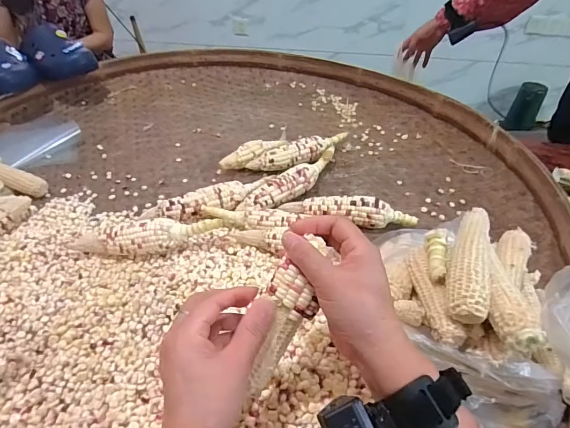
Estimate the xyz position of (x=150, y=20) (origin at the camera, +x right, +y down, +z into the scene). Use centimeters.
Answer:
(-85.8, -123.1, 237.8)

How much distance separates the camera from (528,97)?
2.110m

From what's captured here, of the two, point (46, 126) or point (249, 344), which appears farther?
point (46, 126)

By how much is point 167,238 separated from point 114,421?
9.64 inches

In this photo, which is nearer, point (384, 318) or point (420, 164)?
point (384, 318)

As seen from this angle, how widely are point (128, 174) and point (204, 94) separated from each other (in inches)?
16.11

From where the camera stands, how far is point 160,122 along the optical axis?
95.2 centimetres

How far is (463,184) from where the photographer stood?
28.57 inches

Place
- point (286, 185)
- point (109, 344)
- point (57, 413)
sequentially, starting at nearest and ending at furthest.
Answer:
point (57, 413) < point (109, 344) < point (286, 185)

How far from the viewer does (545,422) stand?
36.5 centimetres

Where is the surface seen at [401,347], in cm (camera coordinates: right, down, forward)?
(8.4, 9.6, 27.0)

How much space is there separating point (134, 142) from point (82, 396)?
0.613 meters

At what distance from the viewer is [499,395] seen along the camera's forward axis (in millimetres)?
378

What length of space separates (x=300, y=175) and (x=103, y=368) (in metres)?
0.424

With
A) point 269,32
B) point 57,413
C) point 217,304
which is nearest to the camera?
point 217,304

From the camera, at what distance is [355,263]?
30.0 centimetres

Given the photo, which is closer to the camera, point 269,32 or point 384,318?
point 384,318

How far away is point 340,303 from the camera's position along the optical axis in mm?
284

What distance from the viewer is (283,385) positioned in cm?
40.0

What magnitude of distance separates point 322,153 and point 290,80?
1.413ft

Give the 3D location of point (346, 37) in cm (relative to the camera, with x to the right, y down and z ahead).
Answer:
(37.5, -107.1, 226.3)

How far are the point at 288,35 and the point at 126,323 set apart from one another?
2.220 meters

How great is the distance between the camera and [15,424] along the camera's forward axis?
0.393 m
